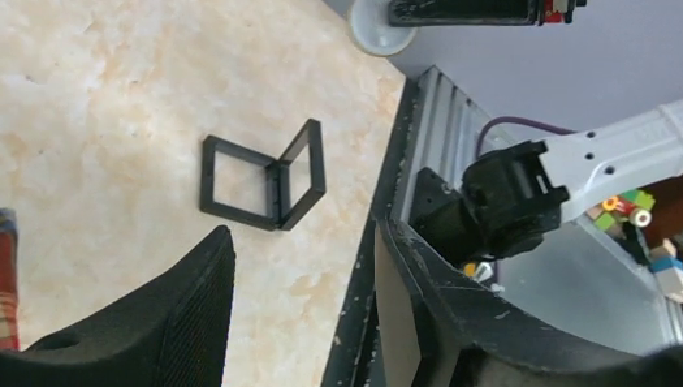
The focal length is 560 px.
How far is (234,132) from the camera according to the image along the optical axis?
1.624ft

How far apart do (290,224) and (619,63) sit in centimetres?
53.4

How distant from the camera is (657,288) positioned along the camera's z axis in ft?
3.071

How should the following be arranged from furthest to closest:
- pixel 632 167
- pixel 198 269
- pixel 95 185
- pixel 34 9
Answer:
pixel 632 167 > pixel 34 9 > pixel 95 185 > pixel 198 269

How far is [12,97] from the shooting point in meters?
0.370

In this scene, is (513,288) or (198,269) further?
(513,288)

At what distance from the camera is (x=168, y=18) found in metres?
0.504

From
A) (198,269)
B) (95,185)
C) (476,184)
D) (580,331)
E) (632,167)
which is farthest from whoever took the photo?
(580,331)

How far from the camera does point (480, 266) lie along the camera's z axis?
632 millimetres

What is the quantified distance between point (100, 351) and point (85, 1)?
1.510ft

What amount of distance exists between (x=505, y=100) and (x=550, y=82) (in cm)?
6.7

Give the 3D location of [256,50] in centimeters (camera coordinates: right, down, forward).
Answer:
(-8.8, -14.7, 56.8)

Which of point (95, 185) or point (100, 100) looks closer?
point (95, 185)

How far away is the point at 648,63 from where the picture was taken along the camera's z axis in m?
0.739

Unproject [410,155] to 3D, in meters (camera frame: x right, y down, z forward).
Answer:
(0.080, -0.045, 0.667)

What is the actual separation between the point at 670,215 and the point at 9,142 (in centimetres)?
94.8

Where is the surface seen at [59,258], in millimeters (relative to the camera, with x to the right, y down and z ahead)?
(-177, 41, 344)

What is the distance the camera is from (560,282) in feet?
2.428

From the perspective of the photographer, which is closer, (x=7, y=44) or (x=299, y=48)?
(x=7, y=44)

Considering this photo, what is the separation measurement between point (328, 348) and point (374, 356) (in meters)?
0.046

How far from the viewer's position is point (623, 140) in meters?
0.478

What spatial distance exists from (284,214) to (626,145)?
29.0 cm

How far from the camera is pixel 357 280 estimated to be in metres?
0.517
